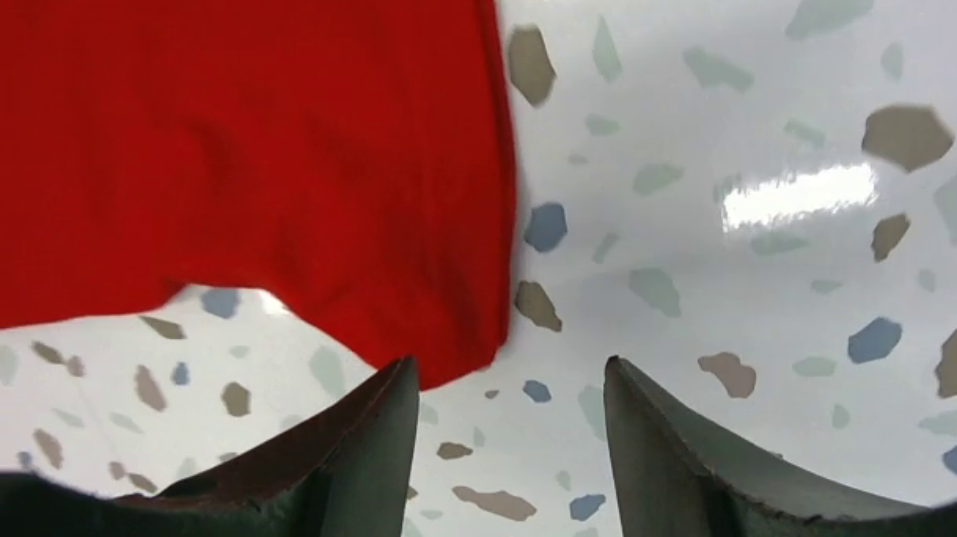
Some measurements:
Input: If we only count the gripper's forward direction, how far is the red cloth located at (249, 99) from the fingertips?
[1] 3.7 centimeters [2] 8.1 centimeters
Output: 2
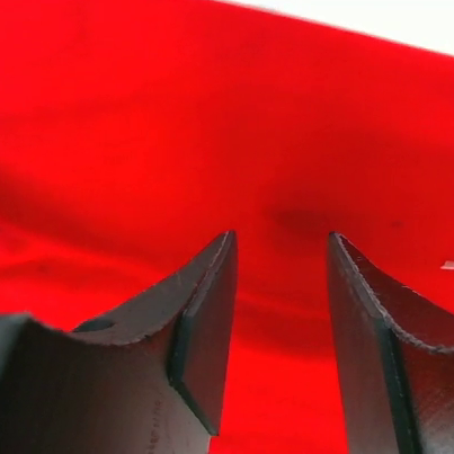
Input: If we only count the gripper's forward direction, how far is the red cloth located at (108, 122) from the fingertips?
[1] 1.8 centimeters [2] 3.8 centimeters
Output: 2
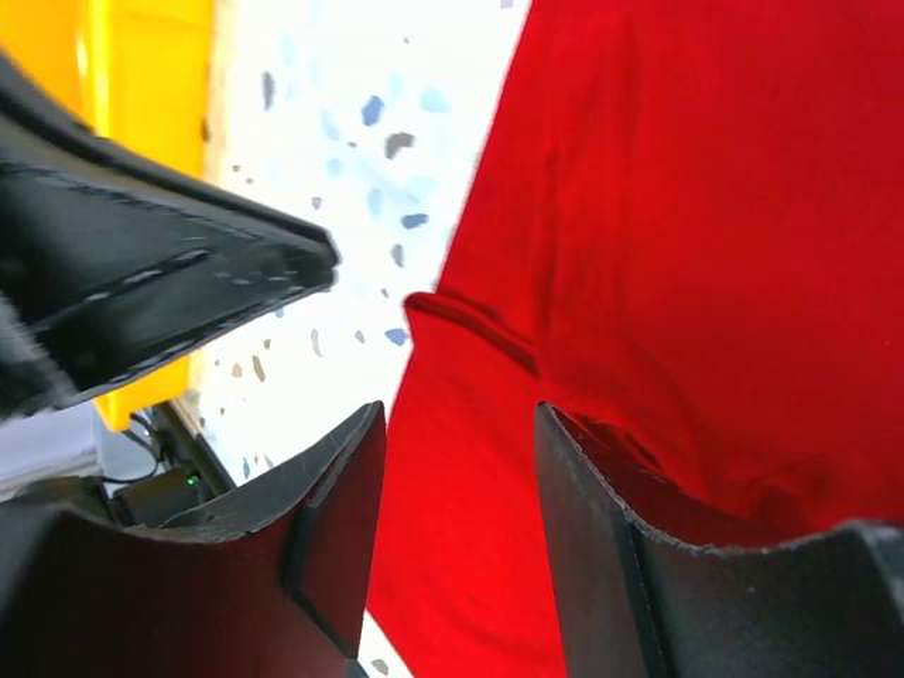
Input: If we only count the gripper's forward direction, how far is the red cloth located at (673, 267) from the fingertips?
[1] 2.7 centimeters [2] 1.8 centimeters [3] 6.1 centimeters [4] 4.1 centimeters
Output: 4
